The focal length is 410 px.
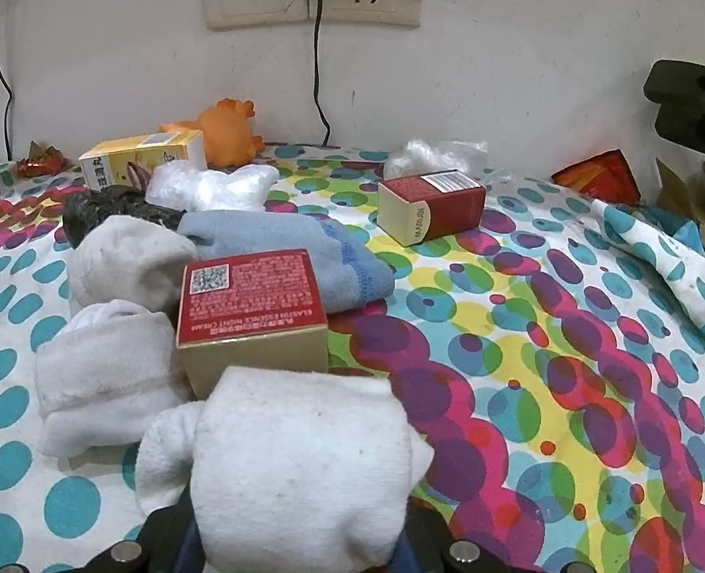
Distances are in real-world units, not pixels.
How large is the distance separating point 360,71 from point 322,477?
31.5cm

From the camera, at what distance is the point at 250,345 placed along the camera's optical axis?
0.111 metres

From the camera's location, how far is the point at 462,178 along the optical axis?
0.242 m

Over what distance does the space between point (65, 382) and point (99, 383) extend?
13 millimetres

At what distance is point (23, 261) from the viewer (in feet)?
0.700

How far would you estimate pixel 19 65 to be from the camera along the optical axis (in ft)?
0.928

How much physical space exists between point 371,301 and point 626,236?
19.3 cm

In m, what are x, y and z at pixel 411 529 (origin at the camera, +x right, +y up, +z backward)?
(0.015, -0.053, -0.079)

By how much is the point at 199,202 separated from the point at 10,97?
1.184ft

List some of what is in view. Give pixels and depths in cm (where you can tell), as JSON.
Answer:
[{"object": "flat blue sock", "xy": [266, 231], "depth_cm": 17.5}, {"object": "white rolled sock", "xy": [299, 464], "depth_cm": 8.0}, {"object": "dotted tablecloth", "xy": [564, 438], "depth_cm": 13.8}, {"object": "yellow box", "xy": [140, 162], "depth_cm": 23.1}, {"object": "black bag", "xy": [114, 212]}, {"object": "orange toy", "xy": [226, 132], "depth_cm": 28.5}]

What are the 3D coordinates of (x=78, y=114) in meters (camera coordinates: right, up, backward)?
(-0.271, 0.198, -0.330)

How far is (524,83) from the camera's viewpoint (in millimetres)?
291

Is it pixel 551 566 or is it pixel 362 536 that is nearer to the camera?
pixel 362 536

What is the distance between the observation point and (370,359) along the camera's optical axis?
164 millimetres

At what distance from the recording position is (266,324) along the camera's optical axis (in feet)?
0.375

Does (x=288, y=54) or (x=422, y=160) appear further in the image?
(x=288, y=54)

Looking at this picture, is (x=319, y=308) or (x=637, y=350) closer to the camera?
(x=319, y=308)

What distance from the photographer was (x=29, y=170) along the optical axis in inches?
13.29
